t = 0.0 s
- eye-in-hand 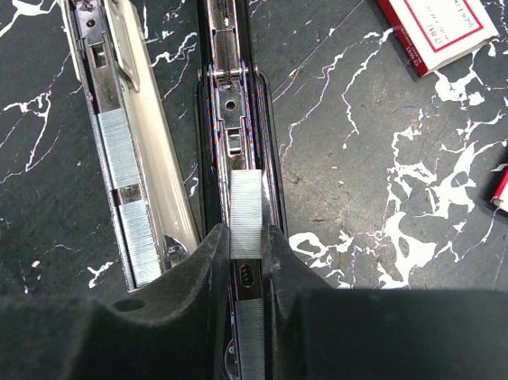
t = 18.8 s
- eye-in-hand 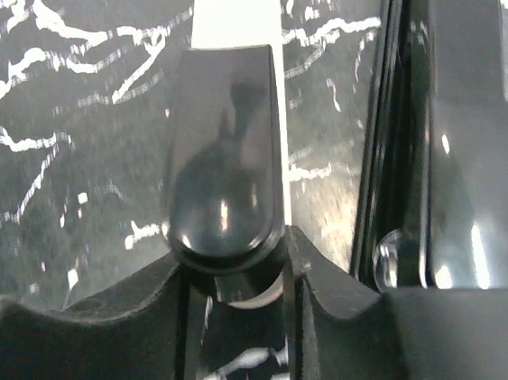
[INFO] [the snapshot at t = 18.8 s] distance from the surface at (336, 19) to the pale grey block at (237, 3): 2.3 inches
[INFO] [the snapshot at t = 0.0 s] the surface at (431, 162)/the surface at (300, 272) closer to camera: the surface at (300, 272)
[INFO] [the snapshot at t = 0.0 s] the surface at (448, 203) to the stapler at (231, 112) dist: 4.4 inches
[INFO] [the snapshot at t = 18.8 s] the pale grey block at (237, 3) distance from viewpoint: 5.3 inches
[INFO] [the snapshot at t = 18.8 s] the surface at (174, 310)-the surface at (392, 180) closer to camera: the surface at (174, 310)
